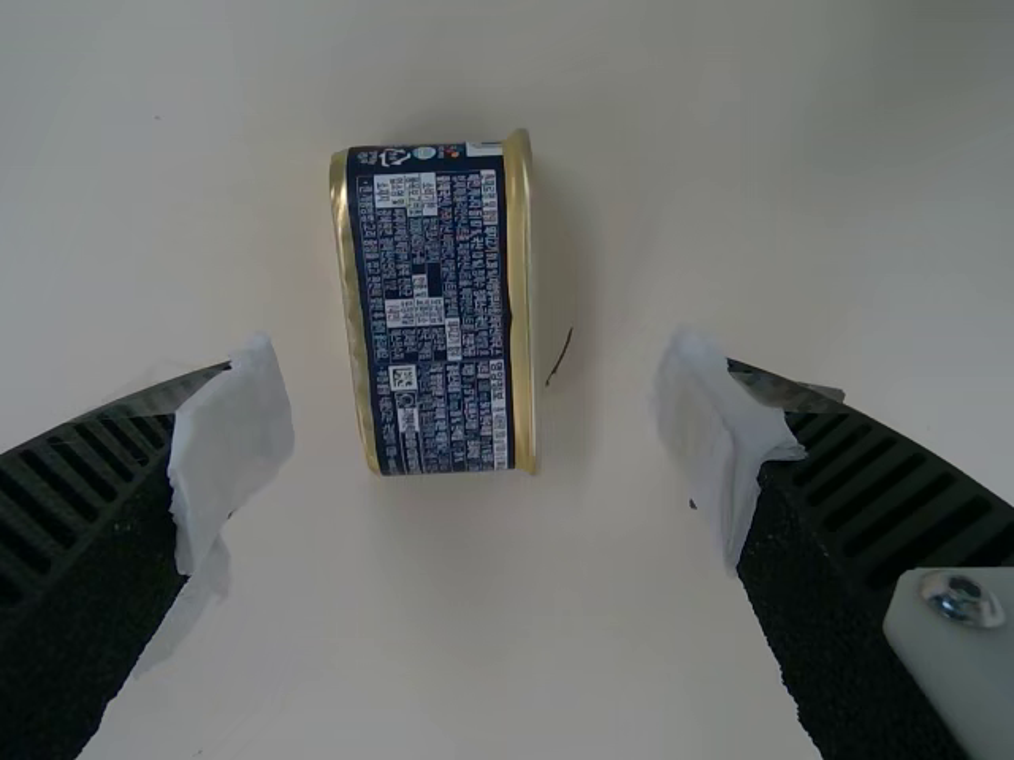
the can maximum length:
9.0 cm
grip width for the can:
4.9 cm
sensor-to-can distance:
15.8 cm
